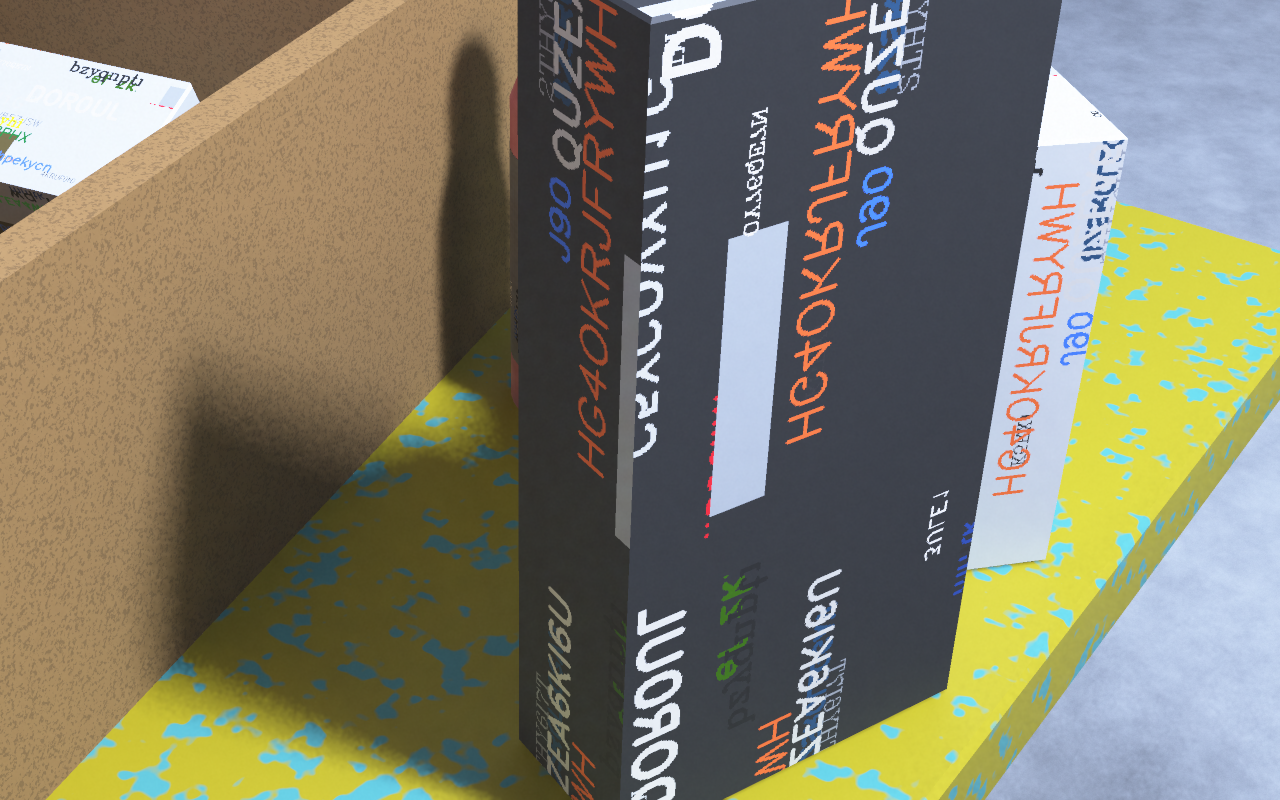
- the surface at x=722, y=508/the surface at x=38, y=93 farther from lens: surface at x=38, y=93
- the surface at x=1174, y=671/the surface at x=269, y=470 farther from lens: surface at x=1174, y=671
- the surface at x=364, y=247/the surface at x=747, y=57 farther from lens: surface at x=364, y=247
